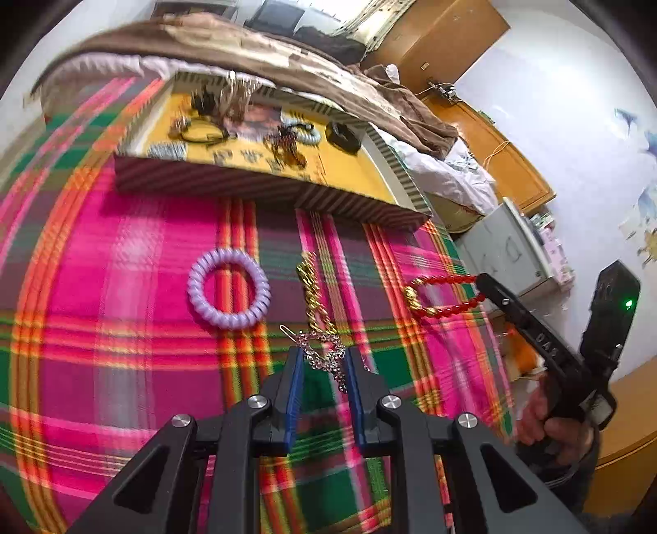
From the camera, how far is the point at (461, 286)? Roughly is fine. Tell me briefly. Roughly 31 cm from the viewpoint.
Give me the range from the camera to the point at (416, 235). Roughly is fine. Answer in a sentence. It's 31 cm away.
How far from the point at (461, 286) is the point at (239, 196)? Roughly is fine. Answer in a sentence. I get 29 cm.
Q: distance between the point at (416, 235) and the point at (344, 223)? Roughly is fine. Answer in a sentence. I'd say 12 cm.
